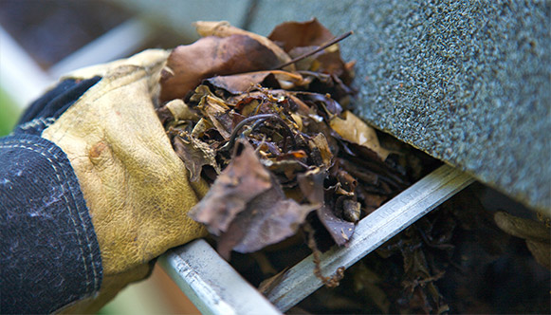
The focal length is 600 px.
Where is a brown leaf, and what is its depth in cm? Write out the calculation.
Pixel: (212, 63)
Edges: (161, 78), (267, 47)
Span in pixels = √((267 - 161)² + (78 - 47)²) = 110 px
Real span ≈ 6.6 cm
Depth = focal length × real span / span in pixels = 600 × 6.6 / 110 = 36.0 cm
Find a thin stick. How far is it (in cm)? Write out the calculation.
Pixel: (316, 50)
Edges: (272, 69), (353, 32)
Span in pixels = √((353 - 272)² + (69 - 32)²) = 89 px
Real span ≈ 5.4 cm
Depth = focal length × real span / span in pixels = 600 × 5.4 / 89 = 36.4 cm
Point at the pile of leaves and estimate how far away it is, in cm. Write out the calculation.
Pixel: (273, 135)
Edges: (197, 23), (351, 235)
Span in pixels = √((351 - 197)² + (235 - 23)²) = 262 px
Real span ≈ 14.4 cm
Depth = focal length × real span / span in pixels = 600 × 14.4 / 262 = 33.0 cm
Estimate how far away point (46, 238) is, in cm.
30.5
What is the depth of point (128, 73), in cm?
36.0
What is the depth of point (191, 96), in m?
0.35
